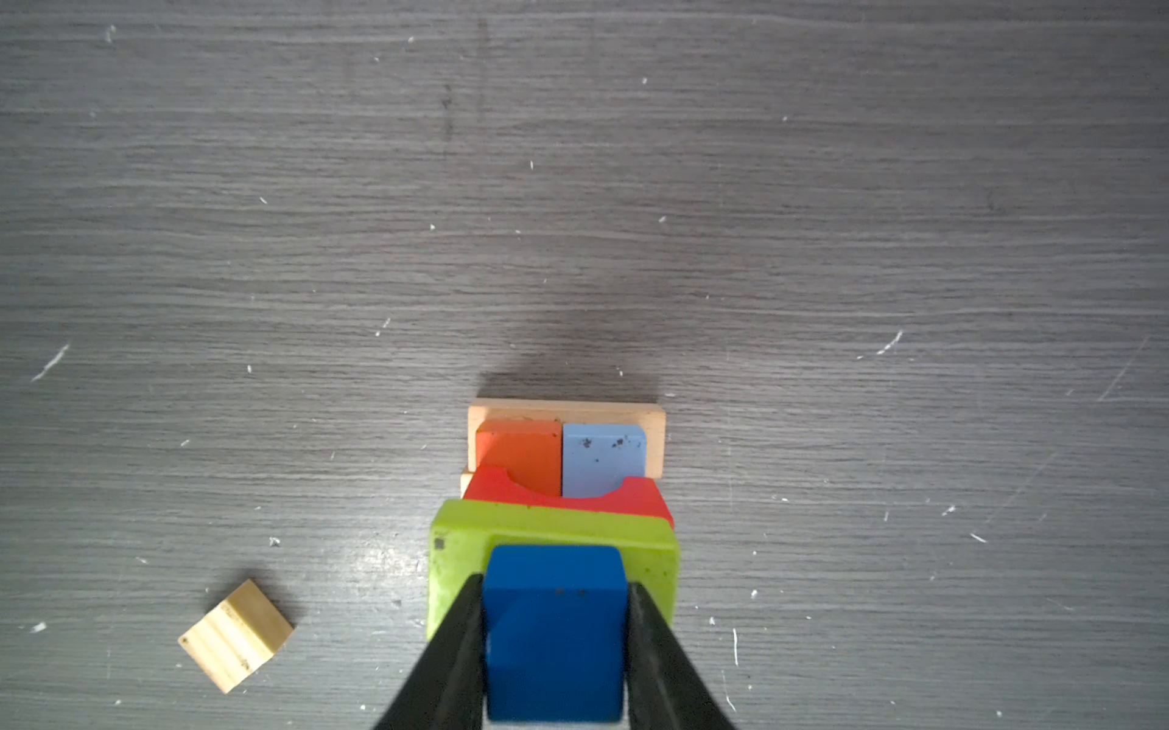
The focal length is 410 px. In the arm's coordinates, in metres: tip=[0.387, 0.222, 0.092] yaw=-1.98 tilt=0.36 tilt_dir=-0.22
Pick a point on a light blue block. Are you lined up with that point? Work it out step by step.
Light blue block: at (603, 447)
Spot straight below the gripper: (559, 600)
Gap right in the picture: about 0.011 m
Gap up in the picture: about 0.019 m
Picture right, in the arm's axes = (cos(yaw), sin(yaw)) = (cos(-1.98), sin(-1.98)) = (-0.398, -0.917)
Picture up, in the arm's axes = (-sin(yaw), cos(yaw)) = (0.917, -0.398)
Move = gap right * picture right + gap up * picture up = 0.011 * (-0.398, -0.917) + 0.019 * (0.917, -0.398) = (0.013, -0.018) m
Target = tip + move = (0.387, 0.222) + (0.013, -0.018) = (0.400, 0.204) m
Distance to move = sqrt(0.013^2 + (-0.018)^2) = 0.022 m
Lined up (within 0.02 m)? 0.022 >= 0.02, so no
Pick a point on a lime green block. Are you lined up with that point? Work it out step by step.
Lime green block: at (472, 525)
Spot straight below the gripper: (559, 600)
Gap right in the picture: about -0.022 m
Gap up in the picture: about 0.012 m
Picture right, in the arm's axes = (cos(yaw), sin(yaw)) = (cos(-1.98), sin(-1.98)) = (-0.398, -0.917)
Picture up, in the arm's axes = (-sin(yaw), cos(yaw)) = (0.917, -0.398)
Move = gap right * picture right + gap up * picture up = -0.022 * (-0.398, -0.917) + 0.012 * (0.917, -0.398) = (0.020, 0.015) m
Target = tip + move = (0.387, 0.222) + (0.020, 0.015) = (0.407, 0.237) m
Distance to move = sqrt(0.020^2 + 0.015^2) = 0.025 m
Lined up (within 0.02 m)? 0.025 >= 0.02, so no
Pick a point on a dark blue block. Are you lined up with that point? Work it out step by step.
Dark blue block: at (554, 589)
Spot straight below the gripper: (559, 600)
Gap right in the picture: about 0.000 m
Gap up in the picture: about 0.010 m
Picture right, in the arm's axes = (cos(yaw), sin(yaw)) = (cos(-1.98), sin(-1.98)) = (-0.398, -0.917)
Picture up, in the arm's axes = (-sin(yaw), cos(yaw)) = (0.917, -0.398)
Move = gap right * picture right + gap up * picture up = 0.000 * (-0.398, -0.917) + 0.010 * (0.917, -0.398) = (0.009, -0.004) m
Target = tip + move = (0.387, 0.222) + (0.009, -0.004) = (0.396, 0.218) m
Distance to move = sqrt(0.009^2 + (-0.004)^2) = 0.010 m
Lined up (within 0.02 m)? 0.010 < 0.02, so yes
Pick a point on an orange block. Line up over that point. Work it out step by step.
Orange block: at (521, 447)
Spot straight below the gripper: (559, 600)
Gap right in the picture: about -0.017 m
Gap up in the picture: about 0.019 m
Picture right, in the arm's axes = (cos(yaw), sin(yaw)) = (cos(-1.98), sin(-1.98)) = (-0.398, -0.917)
Picture up, in the arm's axes = (-sin(yaw), cos(yaw)) = (0.917, -0.398)
Move = gap right * picture right + gap up * picture up = -0.017 * (-0.398, -0.917) + 0.019 * (0.917, -0.398) = (0.024, 0.008) m
Target = tip + move = (0.387, 0.222) + (0.024, 0.008) = (0.411, 0.230) m
Distance to move = sqrt(0.024^2 + 0.008^2) = 0.025 m
Lined up already (within 0.02 m)? 0.025 >= 0.02, so no
